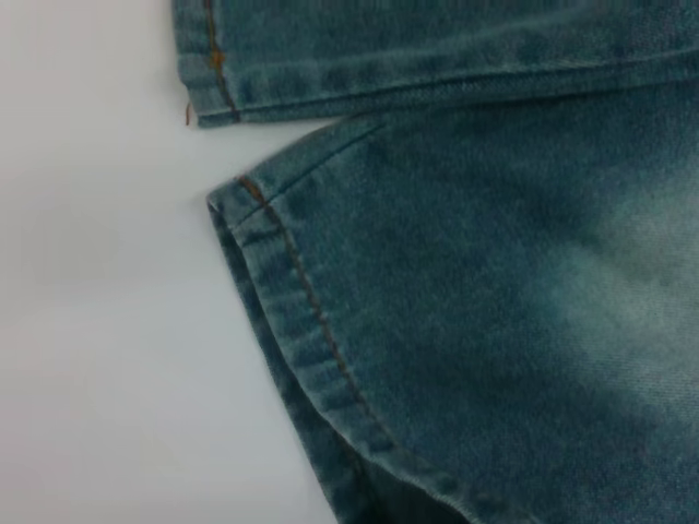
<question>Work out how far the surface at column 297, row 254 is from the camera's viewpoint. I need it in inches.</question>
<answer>9.3</answer>
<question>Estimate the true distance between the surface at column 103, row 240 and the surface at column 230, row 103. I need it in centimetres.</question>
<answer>6.9</answer>
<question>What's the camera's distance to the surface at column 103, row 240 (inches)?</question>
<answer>9.7</answer>
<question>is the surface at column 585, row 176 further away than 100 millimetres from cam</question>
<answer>Yes.</answer>
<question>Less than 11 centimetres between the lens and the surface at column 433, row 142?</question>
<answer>No.</answer>
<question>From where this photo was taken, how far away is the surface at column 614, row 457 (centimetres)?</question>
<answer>22.2</answer>
